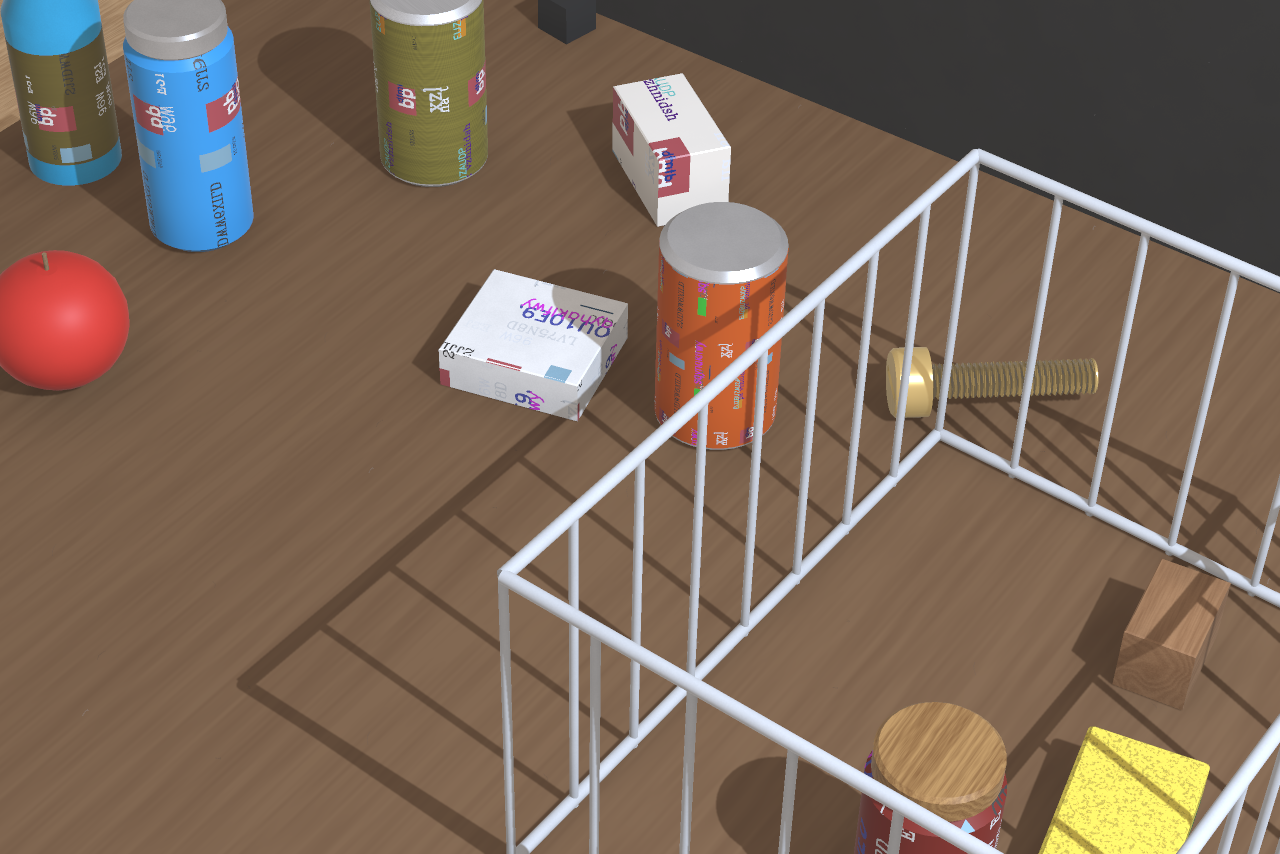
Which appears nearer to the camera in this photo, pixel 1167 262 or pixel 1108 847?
pixel 1108 847

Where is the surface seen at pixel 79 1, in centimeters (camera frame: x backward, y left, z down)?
(-138.3, 32.2, -24.5)

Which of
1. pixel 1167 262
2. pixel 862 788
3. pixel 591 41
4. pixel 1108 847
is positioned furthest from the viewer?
pixel 591 41

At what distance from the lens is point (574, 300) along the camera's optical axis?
133.6 centimetres

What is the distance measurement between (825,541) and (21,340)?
43.5cm

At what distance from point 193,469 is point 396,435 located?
0.109 metres

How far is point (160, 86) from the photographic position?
1.320m

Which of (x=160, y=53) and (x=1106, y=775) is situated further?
(x=160, y=53)

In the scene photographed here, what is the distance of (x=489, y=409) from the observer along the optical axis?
130.8 cm

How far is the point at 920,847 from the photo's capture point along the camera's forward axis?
0.993 meters

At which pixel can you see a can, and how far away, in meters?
(718, 315), 1.218 meters

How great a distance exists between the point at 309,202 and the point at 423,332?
0.141 metres

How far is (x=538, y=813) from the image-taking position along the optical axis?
1104 mm

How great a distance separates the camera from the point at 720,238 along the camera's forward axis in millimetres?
1224

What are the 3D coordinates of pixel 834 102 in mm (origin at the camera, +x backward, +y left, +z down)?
(-1876, -152, -253)

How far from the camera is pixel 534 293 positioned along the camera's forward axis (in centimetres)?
134.0

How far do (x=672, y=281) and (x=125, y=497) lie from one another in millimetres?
307

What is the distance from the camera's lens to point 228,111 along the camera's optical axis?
4.425 feet
